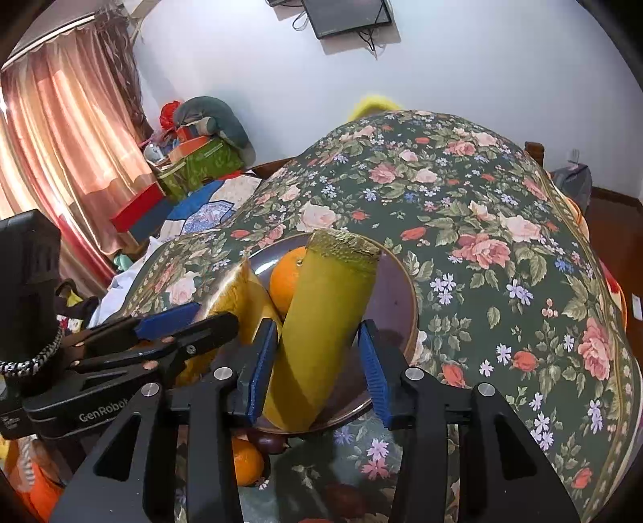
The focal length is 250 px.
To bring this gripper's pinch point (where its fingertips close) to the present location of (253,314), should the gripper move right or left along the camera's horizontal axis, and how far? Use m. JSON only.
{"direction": "left", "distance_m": 0.045}

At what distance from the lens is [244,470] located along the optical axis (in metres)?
0.109

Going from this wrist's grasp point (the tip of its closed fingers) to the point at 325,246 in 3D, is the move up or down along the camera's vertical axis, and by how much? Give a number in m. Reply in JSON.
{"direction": "up", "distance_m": 0.045}

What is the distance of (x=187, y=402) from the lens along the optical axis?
0.206ft

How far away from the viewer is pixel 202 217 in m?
0.891

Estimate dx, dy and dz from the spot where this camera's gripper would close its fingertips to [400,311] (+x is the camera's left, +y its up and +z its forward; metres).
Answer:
(-0.062, 0.004, 0.043)

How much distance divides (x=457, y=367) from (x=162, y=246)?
0.524 meters

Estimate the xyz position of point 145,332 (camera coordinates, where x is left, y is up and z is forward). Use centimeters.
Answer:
(12.5, -4.9, 14.8)

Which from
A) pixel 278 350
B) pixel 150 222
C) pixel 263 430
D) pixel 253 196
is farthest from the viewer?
pixel 150 222

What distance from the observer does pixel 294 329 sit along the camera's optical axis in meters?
0.110

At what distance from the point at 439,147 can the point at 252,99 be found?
142.6cm

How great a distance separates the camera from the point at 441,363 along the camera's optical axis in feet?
0.473

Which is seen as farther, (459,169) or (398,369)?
(459,169)

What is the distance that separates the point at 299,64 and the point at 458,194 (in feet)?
4.417

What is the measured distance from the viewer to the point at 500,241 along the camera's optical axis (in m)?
0.201

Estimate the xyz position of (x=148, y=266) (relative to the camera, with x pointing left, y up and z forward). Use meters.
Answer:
(0.328, 0.002, 0.413)

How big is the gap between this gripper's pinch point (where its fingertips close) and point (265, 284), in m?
0.131

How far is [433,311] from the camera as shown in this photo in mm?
174

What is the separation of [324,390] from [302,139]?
1607 millimetres

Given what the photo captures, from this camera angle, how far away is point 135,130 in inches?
53.94

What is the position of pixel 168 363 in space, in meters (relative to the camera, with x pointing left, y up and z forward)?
(0.068, -0.045, 0.095)

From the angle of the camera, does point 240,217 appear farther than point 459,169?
Yes

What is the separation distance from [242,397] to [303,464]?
10.1 cm

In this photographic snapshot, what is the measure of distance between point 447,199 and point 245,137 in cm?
158.6

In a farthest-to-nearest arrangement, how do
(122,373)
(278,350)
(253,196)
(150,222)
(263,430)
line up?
(150,222)
(253,196)
(263,430)
(278,350)
(122,373)

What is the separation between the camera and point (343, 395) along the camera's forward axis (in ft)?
0.473

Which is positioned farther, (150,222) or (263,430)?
(150,222)
